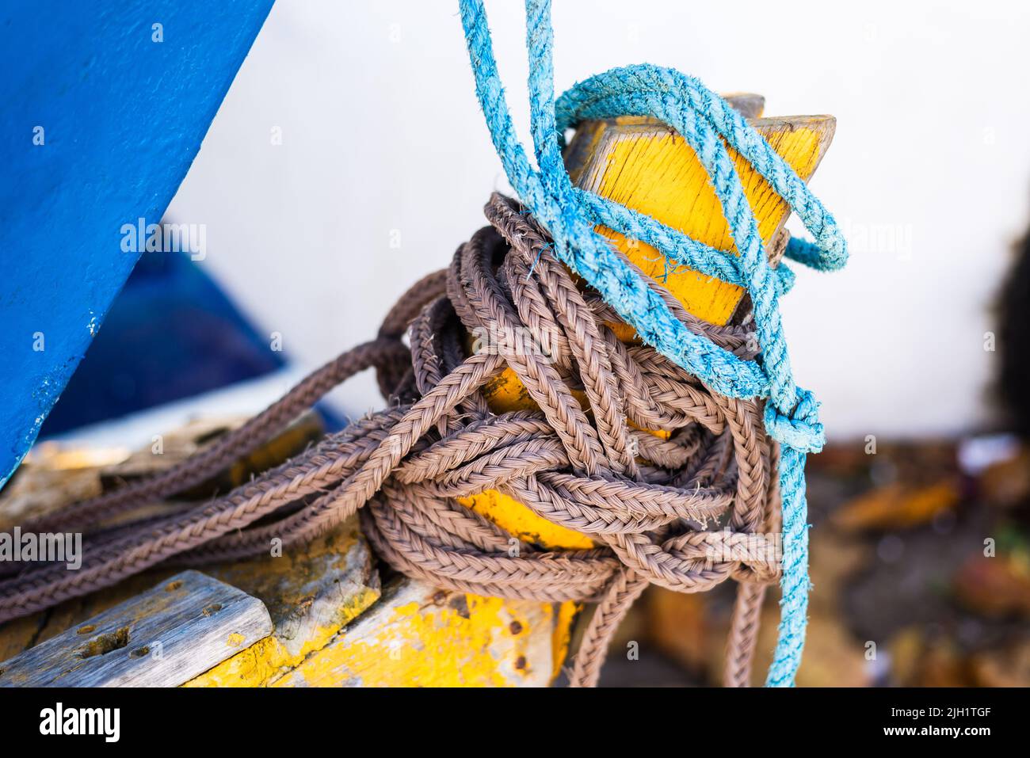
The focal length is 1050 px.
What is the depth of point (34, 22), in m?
0.553
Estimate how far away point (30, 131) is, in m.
0.567
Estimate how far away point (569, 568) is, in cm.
65.6
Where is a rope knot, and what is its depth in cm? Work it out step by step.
Position in the image: (796, 424)
Edges: (769, 401), (822, 447)
Apparent span = sqrt((822 - 769)**2 + (447 - 401)**2) = 70 px
Real span ~ 4.0 cm
Distance from the camera = focal length * real span / apparent span = 1050 * 4.0 / 70 = 60.0 cm
